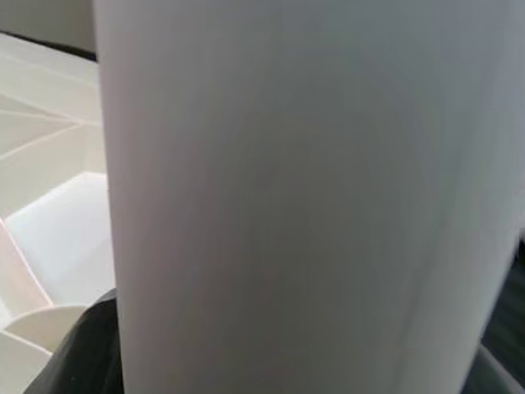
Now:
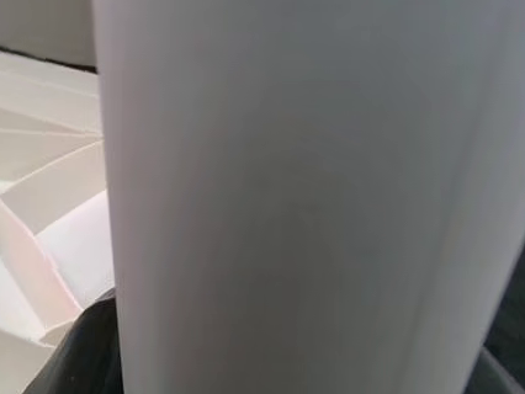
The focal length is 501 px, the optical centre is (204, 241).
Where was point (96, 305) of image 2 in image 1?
on the gripper
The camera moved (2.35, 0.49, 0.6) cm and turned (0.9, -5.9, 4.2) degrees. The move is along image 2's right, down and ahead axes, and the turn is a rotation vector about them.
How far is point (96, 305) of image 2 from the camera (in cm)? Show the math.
In image 1: it moves with the camera, so can't triangulate
Estimated depth ≈ 7.3 cm
